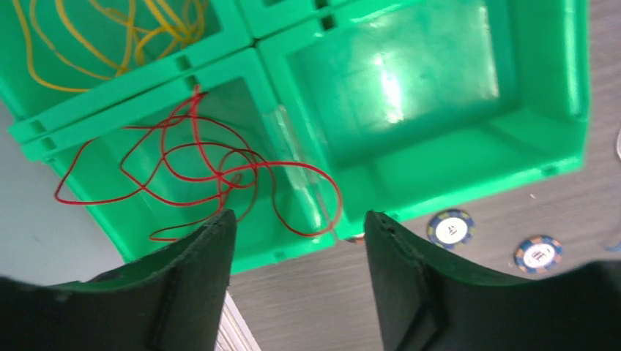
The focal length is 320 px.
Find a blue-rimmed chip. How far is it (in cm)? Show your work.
Location: (540, 250)
Edge pixels: (515, 254), (562, 254)
Apparent size = 562 - 515 = 47 px
Actual size ≈ 4.3 cm
Distance = focal length * actual size / apparent size = 320 * 4.3 / 47 = 29.3 cm
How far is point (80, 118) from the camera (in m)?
0.164
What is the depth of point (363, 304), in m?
0.321
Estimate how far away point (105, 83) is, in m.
0.156
